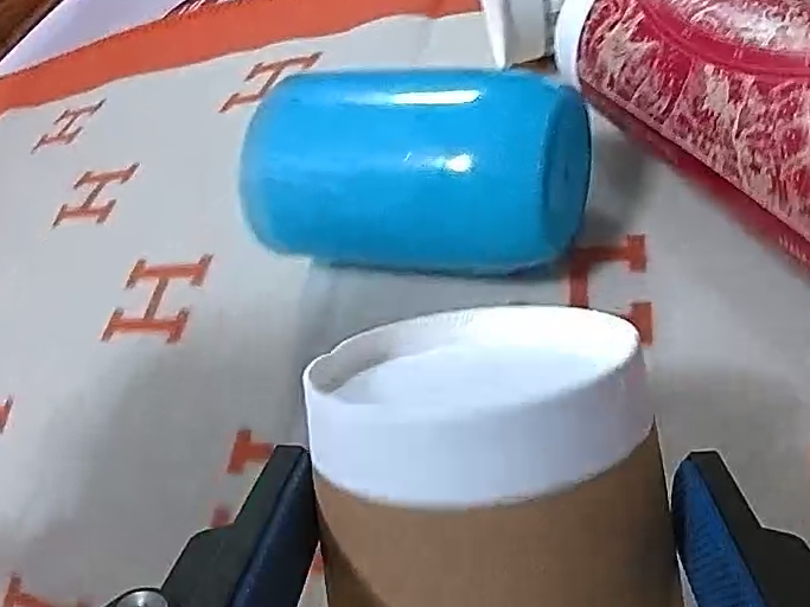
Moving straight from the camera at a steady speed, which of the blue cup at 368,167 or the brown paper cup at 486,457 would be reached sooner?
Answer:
the brown paper cup
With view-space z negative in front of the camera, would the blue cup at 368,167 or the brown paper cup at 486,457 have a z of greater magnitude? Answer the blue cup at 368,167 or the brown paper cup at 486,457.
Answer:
the blue cup
